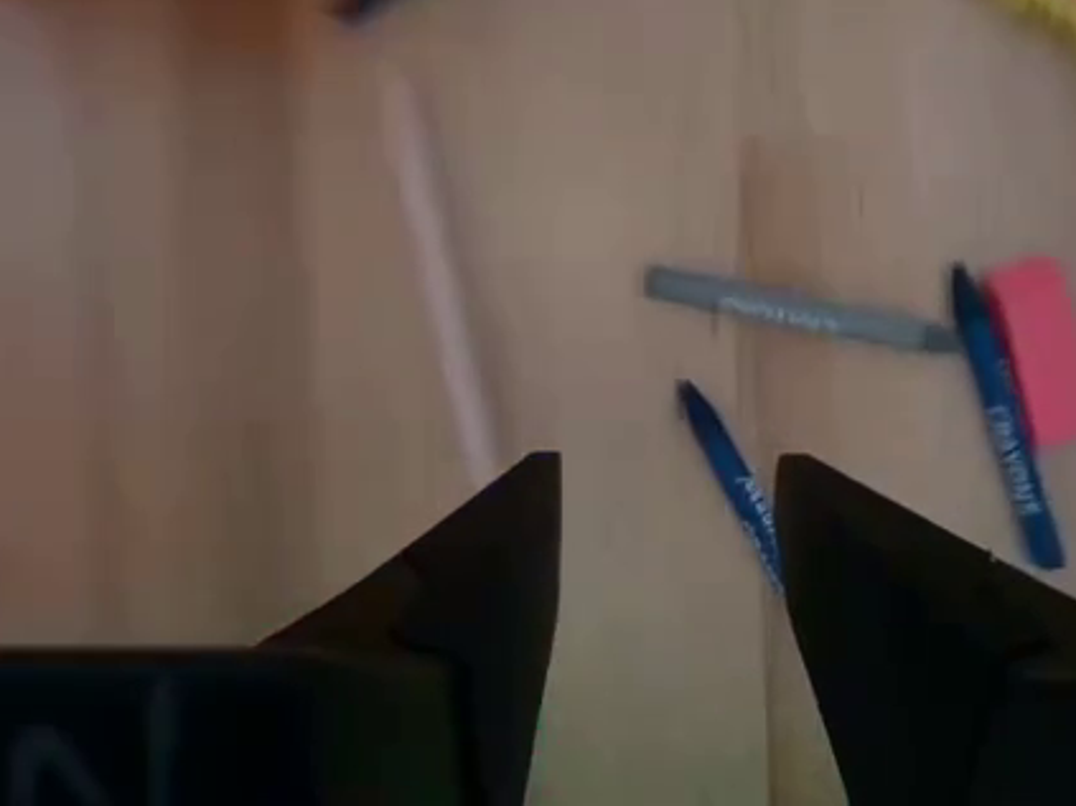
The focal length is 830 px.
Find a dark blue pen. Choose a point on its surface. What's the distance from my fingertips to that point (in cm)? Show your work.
Where the fingertips would meet: at (684, 499), depth: about 11.0 cm
Dark blue pen: at (985, 347), depth: about 21.8 cm
Ahead = object depth - fingertip depth = 21.8 - 11.0 = 10.8 cm
Right of the fingertips: about 9.0 cm
Down from the fingertips: about -2.1 cm
Distance = sqrt(ahead^2 + right^2 + down^2) = sqrt(10.8^2 + 9.0^2 + (-2.1)^2) = 14.2 cm
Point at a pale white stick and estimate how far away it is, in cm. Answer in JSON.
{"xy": [408, 141], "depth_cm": 20.2}
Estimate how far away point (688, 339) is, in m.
0.212
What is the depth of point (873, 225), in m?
0.217
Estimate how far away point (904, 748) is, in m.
0.073
